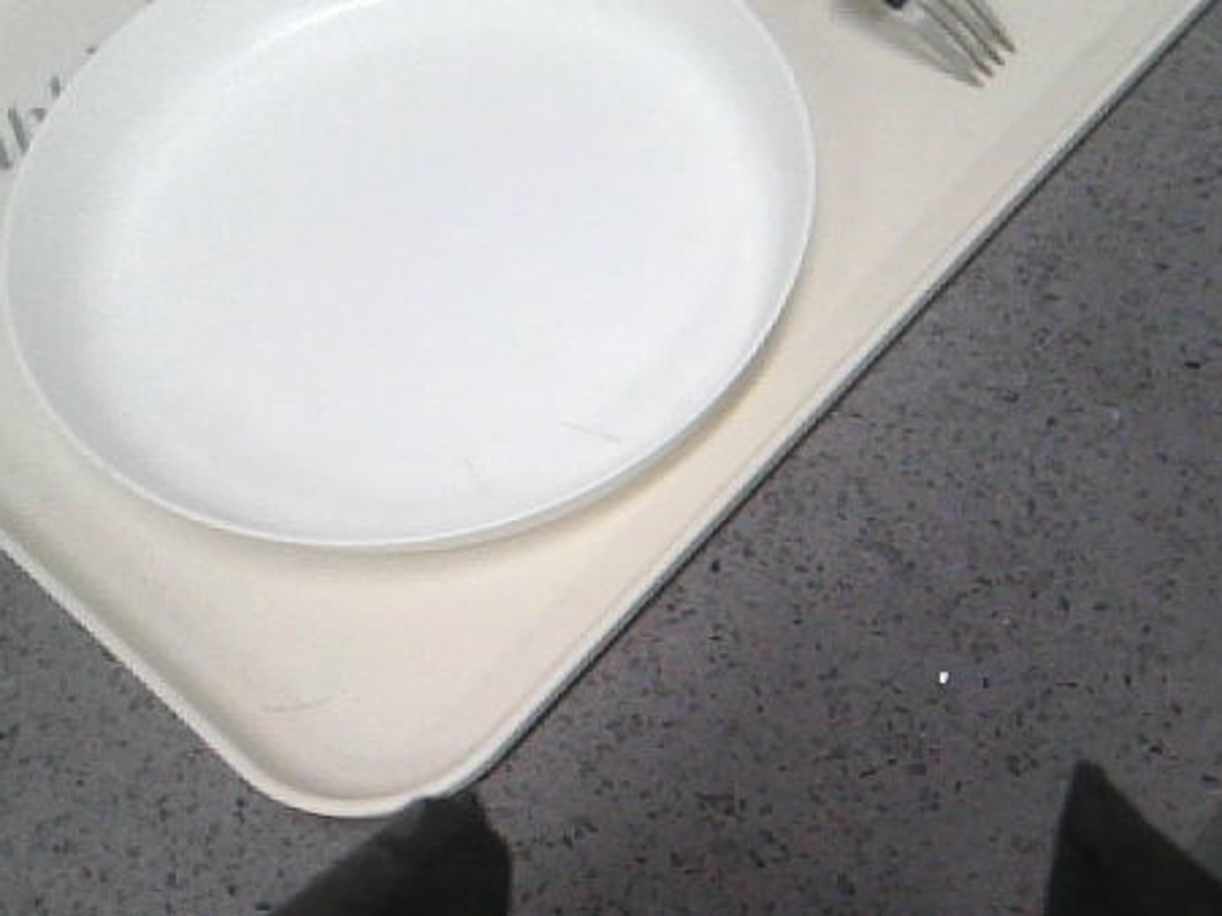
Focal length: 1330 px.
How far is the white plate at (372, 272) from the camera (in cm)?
29.8
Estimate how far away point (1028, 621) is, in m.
0.28
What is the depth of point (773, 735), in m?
0.27
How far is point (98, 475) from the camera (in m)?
0.30
